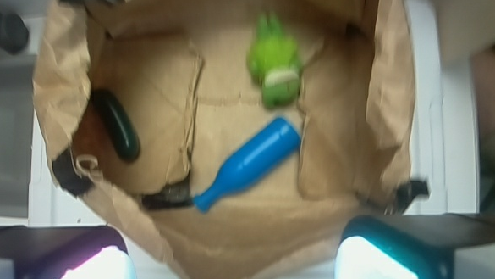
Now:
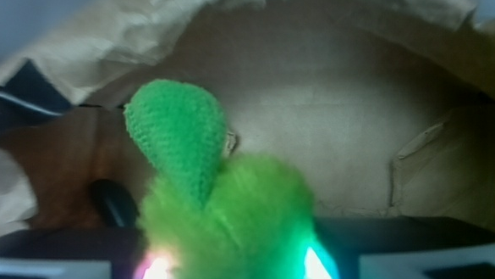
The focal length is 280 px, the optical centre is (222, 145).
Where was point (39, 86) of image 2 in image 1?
out of view
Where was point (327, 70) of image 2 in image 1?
[260, 17]
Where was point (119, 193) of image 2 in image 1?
[115, 101]
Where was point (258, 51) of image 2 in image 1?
[220, 0]
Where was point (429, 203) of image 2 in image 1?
[321, 98]
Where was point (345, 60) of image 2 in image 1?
[271, 11]
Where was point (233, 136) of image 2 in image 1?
[200, 60]
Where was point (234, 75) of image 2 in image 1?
[203, 18]
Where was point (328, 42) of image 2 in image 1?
out of view
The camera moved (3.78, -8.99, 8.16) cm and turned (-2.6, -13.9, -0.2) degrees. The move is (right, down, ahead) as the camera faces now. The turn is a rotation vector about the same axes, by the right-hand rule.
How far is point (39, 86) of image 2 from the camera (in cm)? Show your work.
Same point in image 1: out of view, so can't triangulate
Estimated depth ~ 10.0 cm
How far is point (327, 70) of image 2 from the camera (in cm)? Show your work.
Same point in image 1: (260, 17)
Lens distortion: small
With the camera's turn undone = (260, 17) rotated by (2.6, 13.9, 0.2) degrees = (335, -8)
Parallax in y = -8 - 70 = -78 px
Pixels from centre = -8 - 145 = -153 px
Depth = (focal length * move down - pixels from centre * move ahead) / parallax = (280 * (-8.99) - (-153) * 8.16) / (-78) = (-2517.2 - (-1248.48)) / (-78) = -1268.72 / (-78) = 16.3 cm
